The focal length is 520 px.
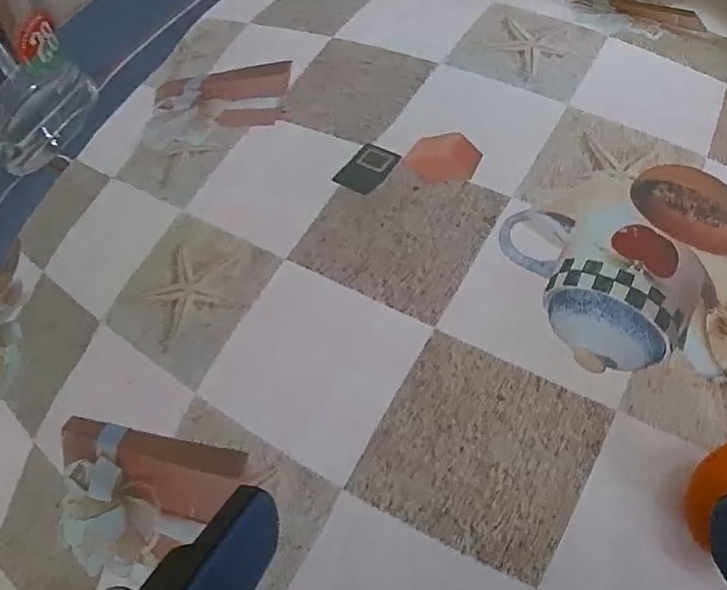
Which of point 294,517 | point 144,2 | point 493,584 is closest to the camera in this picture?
point 493,584

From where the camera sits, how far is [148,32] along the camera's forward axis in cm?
34.2

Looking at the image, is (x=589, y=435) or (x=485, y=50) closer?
(x=589, y=435)

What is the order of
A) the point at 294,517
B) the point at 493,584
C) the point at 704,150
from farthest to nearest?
the point at 704,150, the point at 294,517, the point at 493,584

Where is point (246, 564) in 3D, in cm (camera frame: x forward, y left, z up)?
(9.3, 2.6, -5.2)

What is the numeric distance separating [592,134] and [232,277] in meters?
0.161

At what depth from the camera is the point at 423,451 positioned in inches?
6.13

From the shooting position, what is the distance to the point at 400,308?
7.15 inches

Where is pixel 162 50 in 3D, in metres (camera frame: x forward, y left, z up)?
(0.318, 0.149, 0.168)

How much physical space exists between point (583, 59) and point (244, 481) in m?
0.238

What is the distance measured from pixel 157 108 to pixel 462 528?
272mm

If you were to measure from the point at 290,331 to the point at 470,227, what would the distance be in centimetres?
7.6

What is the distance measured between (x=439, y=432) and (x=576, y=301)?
0.214 feet

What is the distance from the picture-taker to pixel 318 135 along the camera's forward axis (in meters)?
0.233

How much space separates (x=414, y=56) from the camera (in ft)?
0.804

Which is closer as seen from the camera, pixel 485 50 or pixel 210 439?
pixel 210 439

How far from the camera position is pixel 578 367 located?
157mm

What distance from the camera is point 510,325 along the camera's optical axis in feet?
0.556

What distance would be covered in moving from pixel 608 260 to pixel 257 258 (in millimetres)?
134

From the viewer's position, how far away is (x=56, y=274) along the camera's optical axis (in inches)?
9.27

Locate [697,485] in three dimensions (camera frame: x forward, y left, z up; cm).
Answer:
(11.4, -8.9, -5.2)

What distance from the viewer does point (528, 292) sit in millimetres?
174

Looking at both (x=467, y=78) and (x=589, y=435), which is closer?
(x=589, y=435)
